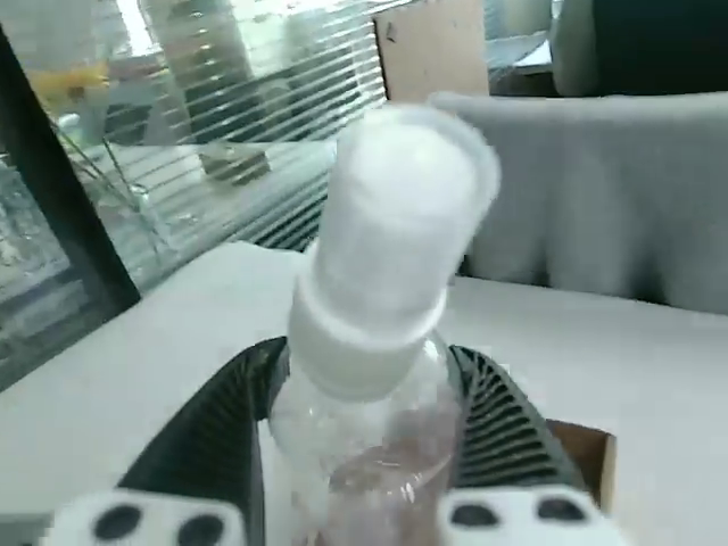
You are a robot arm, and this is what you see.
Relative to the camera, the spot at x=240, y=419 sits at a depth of 9.9 centimeters.
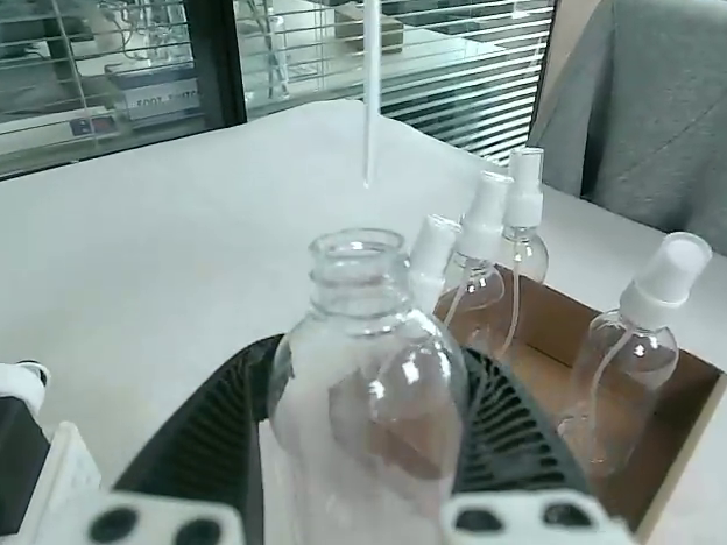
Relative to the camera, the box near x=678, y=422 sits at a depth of 34.3 centimeters.
